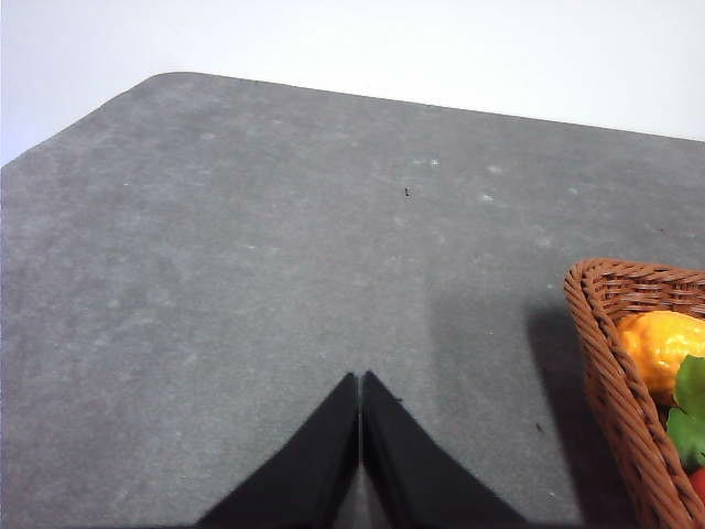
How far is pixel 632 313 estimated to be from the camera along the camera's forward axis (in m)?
0.295

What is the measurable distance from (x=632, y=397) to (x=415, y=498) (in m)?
0.165

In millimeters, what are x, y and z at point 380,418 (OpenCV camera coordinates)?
(3, 31, 100)

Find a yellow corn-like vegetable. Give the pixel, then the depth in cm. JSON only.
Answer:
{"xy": [661, 347], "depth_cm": 24.4}

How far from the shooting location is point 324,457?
0.278ft

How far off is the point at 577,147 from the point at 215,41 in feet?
1.663

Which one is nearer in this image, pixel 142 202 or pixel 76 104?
pixel 142 202

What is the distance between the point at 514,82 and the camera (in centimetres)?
70.3

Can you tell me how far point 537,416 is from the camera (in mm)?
274

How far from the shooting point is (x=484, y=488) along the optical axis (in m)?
0.077

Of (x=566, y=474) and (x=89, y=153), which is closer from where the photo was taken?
(x=566, y=474)

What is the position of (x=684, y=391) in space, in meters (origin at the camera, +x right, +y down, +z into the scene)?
(0.136, 0.055, 0.215)

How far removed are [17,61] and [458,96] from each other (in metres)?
0.638

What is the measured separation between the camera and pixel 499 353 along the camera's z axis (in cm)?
31.2

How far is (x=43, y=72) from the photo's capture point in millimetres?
727

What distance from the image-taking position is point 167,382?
26.4cm

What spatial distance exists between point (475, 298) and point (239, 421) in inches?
7.27

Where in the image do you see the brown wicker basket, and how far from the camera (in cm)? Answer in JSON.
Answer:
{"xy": [617, 376], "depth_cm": 21.2}

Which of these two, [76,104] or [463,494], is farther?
[76,104]
